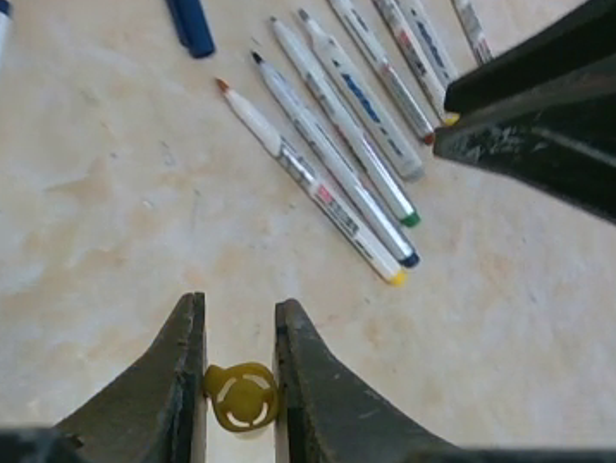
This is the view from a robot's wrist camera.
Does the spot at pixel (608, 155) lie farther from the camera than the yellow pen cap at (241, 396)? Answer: yes
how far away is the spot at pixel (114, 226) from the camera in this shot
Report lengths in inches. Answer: The camera is 9.6in from the spot at pixel (114, 226).
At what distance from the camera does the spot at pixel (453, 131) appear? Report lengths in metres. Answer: Around 0.243m.
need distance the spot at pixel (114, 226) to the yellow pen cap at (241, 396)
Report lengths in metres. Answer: Close to 0.143m.
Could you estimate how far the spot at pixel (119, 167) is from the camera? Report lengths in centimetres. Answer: The depth is 25.3cm.
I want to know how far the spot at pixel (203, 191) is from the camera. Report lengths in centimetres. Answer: Maybe 27.9cm.
